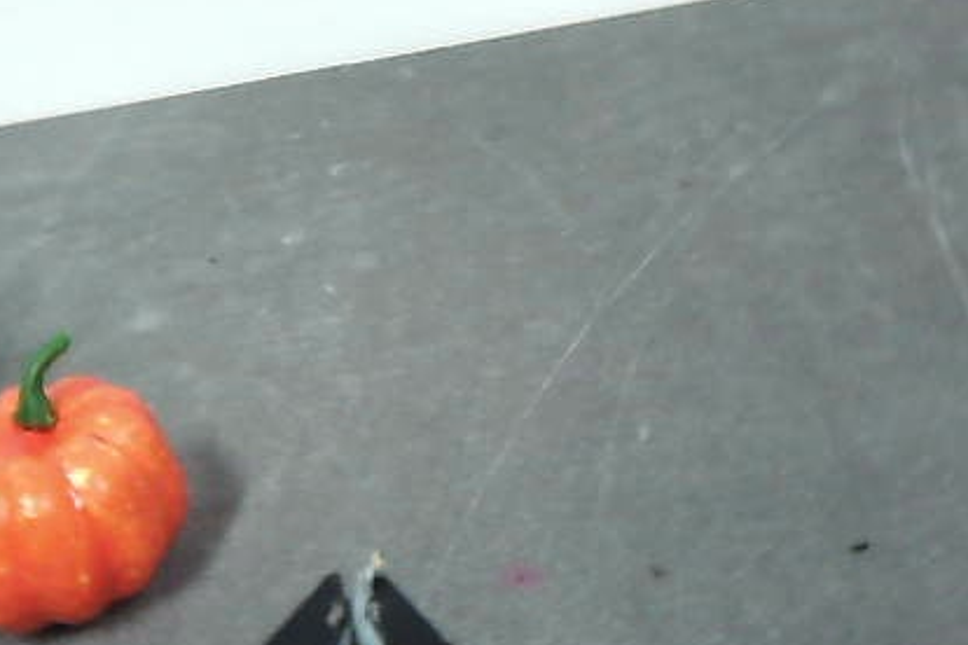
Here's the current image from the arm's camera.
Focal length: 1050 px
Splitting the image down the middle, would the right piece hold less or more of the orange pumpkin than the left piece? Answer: less
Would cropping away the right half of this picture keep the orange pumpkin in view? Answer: yes
